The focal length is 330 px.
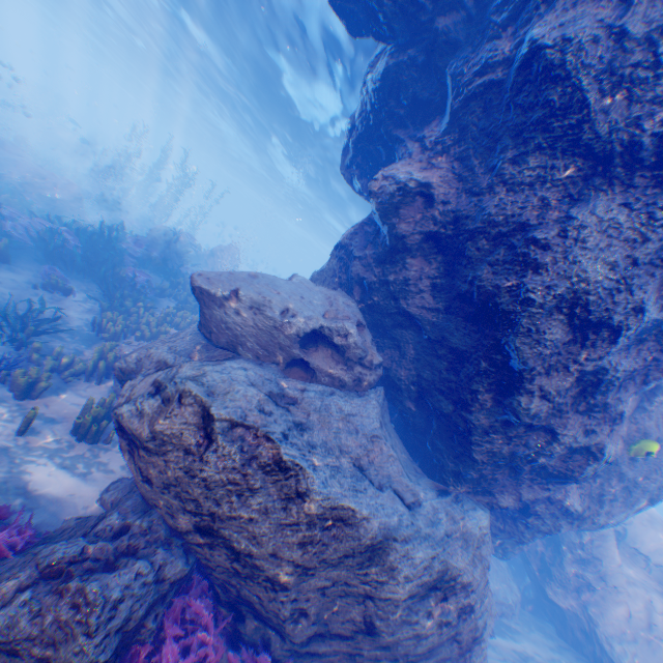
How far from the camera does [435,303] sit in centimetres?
638

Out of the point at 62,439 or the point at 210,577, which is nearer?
the point at 210,577

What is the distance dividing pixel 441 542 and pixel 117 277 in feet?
40.3

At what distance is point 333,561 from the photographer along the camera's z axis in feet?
14.7

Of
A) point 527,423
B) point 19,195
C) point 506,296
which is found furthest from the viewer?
point 19,195

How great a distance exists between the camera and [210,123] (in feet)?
111

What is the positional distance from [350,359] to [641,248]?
186 inches

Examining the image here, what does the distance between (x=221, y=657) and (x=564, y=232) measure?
7738mm

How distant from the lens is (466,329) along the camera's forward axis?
5797 millimetres

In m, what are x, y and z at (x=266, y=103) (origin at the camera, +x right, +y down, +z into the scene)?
(-3.96, -13.98, 20.28)

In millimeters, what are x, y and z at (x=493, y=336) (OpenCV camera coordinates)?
(2522, 73, 5156)

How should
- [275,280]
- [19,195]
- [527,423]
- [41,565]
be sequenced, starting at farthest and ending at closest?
[19,195] → [275,280] → [527,423] → [41,565]

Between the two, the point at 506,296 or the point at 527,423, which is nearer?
the point at 506,296

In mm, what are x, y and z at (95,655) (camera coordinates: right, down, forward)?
(-2358, 3239, 3316)

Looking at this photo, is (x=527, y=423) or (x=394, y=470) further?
(x=394, y=470)

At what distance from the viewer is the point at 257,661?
4.66 meters

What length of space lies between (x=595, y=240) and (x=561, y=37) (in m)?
2.66

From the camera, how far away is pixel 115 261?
41.4ft

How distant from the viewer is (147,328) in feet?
33.6

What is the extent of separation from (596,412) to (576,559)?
851 cm

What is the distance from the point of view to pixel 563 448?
5.52 m

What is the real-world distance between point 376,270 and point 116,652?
6.87 metres

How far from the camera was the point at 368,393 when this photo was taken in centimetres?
693
